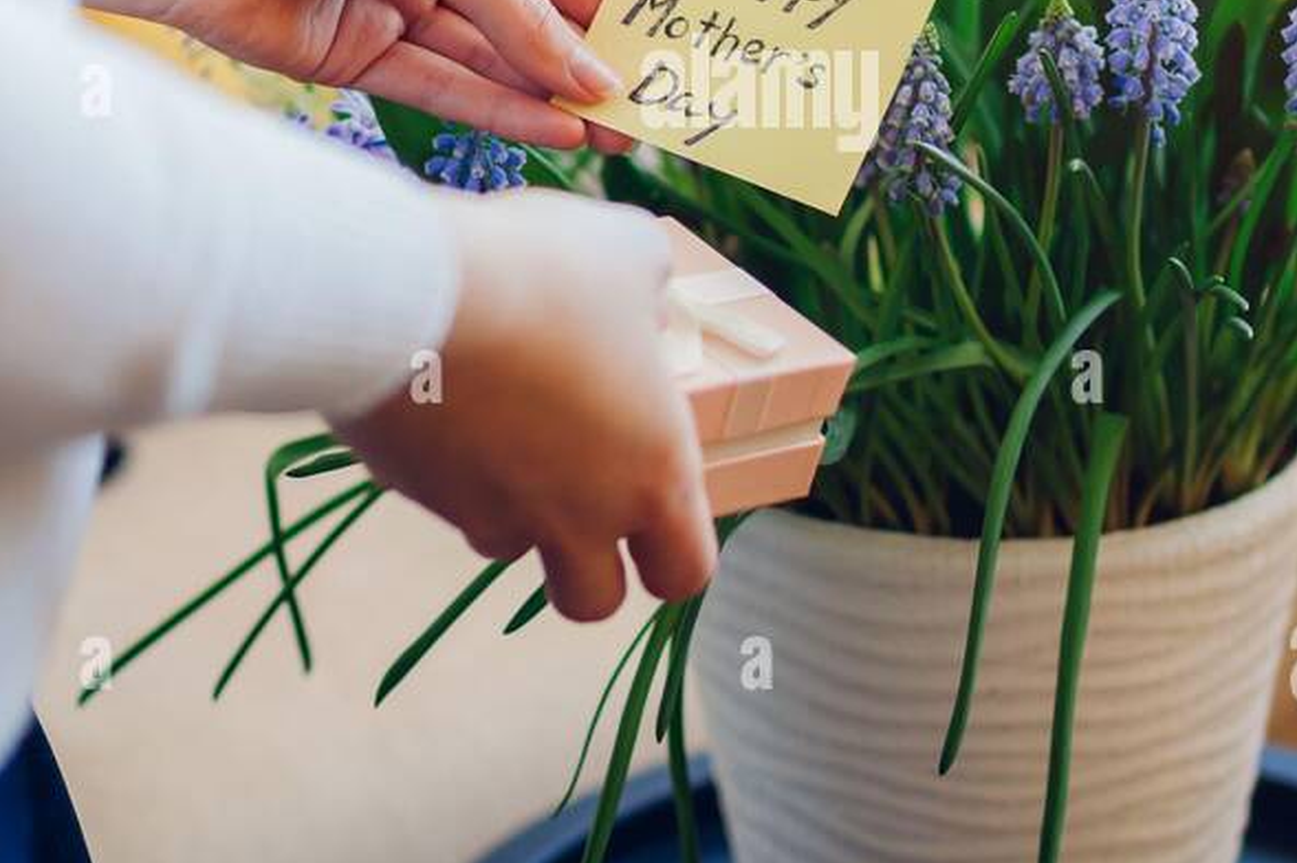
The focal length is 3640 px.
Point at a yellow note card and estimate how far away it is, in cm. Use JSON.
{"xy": [758, 38], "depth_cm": 89.2}
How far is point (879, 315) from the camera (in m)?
0.938
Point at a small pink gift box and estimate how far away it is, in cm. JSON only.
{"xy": [747, 375], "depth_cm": 84.0}
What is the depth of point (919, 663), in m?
0.934
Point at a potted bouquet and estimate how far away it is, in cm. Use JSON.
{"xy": [1095, 230], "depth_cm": 93.5}
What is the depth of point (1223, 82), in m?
0.940
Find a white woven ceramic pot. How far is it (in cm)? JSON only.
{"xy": [967, 837], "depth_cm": 95.2}
